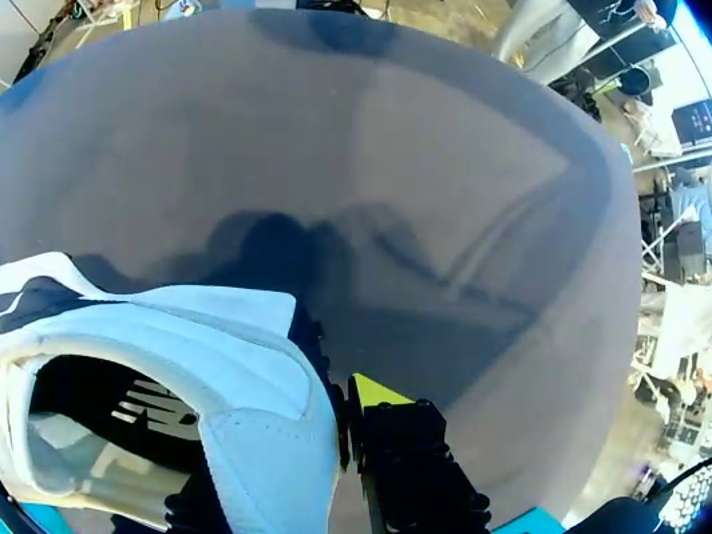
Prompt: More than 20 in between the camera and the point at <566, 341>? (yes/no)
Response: No.

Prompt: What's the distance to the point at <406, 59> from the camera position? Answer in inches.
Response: 8.4 in.

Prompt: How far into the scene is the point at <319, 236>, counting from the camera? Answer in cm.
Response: 19.3 cm.

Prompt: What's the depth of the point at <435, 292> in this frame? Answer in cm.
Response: 21.3 cm.

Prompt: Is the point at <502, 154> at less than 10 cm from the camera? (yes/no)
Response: No.

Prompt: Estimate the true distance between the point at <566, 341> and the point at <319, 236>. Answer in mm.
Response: 304 mm.

